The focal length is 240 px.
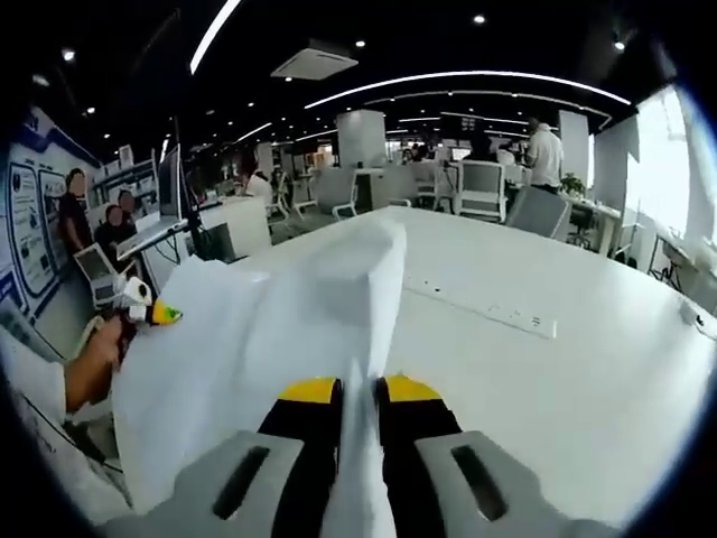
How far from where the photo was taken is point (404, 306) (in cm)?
39.5

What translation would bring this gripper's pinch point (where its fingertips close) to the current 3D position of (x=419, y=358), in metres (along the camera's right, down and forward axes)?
(0.068, 0.058, 0.162)

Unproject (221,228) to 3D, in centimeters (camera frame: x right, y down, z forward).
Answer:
(-116.0, -37.2, 172.2)

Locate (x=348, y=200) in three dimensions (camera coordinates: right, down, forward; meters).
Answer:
(-0.099, -0.711, 2.249)

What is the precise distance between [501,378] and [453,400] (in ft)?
0.245

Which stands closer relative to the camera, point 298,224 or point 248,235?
point 248,235

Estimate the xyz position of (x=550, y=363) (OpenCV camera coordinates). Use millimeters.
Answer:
(271, 129, 232)

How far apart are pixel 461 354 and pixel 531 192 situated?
3.612 ft

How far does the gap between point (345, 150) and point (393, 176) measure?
13.223ft

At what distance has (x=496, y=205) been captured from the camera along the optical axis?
1.846m

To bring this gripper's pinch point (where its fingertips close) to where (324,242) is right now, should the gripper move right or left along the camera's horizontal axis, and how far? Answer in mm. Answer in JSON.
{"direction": "left", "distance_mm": 115}

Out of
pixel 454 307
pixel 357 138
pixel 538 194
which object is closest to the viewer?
pixel 454 307

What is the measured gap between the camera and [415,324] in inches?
13.85

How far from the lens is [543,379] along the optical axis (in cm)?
21.4

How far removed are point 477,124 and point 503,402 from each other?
309.3cm

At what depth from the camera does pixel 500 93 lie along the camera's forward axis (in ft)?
10.281

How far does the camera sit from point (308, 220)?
2.389 m

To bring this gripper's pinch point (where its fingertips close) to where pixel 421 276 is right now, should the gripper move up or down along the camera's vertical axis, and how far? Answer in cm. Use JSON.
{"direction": "up", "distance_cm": 4.7}

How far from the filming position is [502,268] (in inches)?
19.22

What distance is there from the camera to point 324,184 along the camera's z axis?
7.923 feet

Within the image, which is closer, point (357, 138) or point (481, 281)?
point (481, 281)

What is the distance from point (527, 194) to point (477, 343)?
1.088 metres

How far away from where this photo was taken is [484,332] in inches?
12.39

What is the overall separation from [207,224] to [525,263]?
6.736 feet

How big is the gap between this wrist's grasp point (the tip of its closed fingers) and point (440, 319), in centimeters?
25.6

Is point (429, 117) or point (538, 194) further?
point (429, 117)

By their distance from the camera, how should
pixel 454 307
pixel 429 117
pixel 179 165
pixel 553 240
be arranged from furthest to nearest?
pixel 429 117 > pixel 553 240 > pixel 179 165 > pixel 454 307
